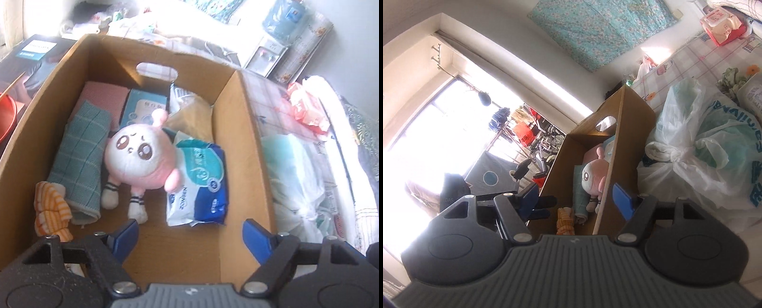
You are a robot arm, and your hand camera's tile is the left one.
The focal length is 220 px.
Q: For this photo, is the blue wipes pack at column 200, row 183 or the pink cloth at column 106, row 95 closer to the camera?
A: blue wipes pack
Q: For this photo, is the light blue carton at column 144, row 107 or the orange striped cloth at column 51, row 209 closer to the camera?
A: orange striped cloth
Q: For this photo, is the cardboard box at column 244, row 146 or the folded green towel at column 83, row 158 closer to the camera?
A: folded green towel
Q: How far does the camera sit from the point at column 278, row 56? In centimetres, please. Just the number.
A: 162.8
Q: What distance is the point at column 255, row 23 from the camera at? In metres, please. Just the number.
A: 1.631
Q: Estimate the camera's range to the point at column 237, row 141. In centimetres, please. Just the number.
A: 32.9
